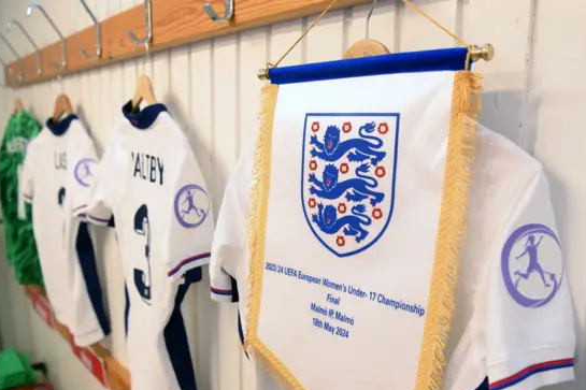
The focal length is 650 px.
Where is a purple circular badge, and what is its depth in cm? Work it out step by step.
Pixel: (532, 265)
Edges: (532, 307), (533, 224)
Size in the image = √((533 - 532)² + (307 - 224)²) = 83 px
True size ≈ 8.8 cm
Depth = focal length × true size / size in the image = 650 × 8.8 / 83 = 68.9 cm
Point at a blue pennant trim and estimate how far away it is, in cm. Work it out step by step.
Pixel: (373, 67)
Edges: (270, 75), (466, 54)
Size in the image = √((466 - 270)² + (75 - 54)²) = 197 px
True size ≈ 22.6 cm
Depth = focal length × true size / size in the image = 650 × 22.6 / 197 = 74.6 cm
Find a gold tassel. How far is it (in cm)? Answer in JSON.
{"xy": [449, 242], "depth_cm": 71.4}
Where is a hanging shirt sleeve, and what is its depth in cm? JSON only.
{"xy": [529, 302], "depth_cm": 68.9}
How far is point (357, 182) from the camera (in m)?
0.773
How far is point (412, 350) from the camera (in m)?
0.747
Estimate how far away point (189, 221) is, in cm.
111.4
